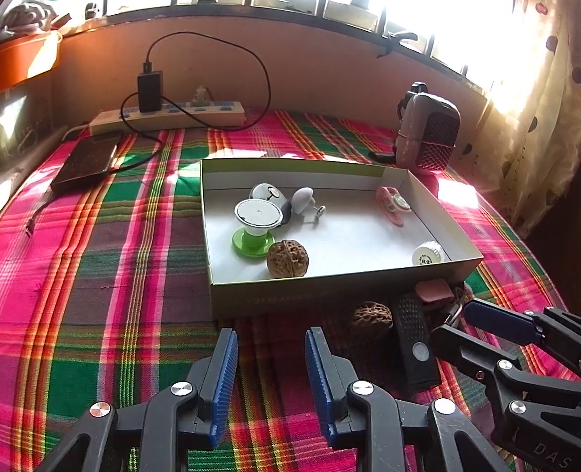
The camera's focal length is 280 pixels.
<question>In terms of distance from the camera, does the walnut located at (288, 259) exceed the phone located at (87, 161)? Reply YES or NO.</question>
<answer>NO</answer>
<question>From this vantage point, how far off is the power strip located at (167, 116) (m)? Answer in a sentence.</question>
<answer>From the viewpoint of this photo, the power strip located at (167, 116) is 0.367m away.</answer>
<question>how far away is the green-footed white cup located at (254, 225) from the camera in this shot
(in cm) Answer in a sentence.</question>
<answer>The distance between the lens and the green-footed white cup located at (254, 225) is 18.2cm.</answer>
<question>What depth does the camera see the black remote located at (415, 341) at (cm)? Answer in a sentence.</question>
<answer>In this image, the depth of the black remote located at (415, 341) is roughly 15.0cm.</answer>
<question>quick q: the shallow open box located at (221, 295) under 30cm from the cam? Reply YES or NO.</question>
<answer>YES</answer>
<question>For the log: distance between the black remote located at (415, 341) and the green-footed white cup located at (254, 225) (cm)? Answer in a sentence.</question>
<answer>The green-footed white cup located at (254, 225) lies at a distance from the black remote located at (415, 341) of about 12.8cm.</answer>
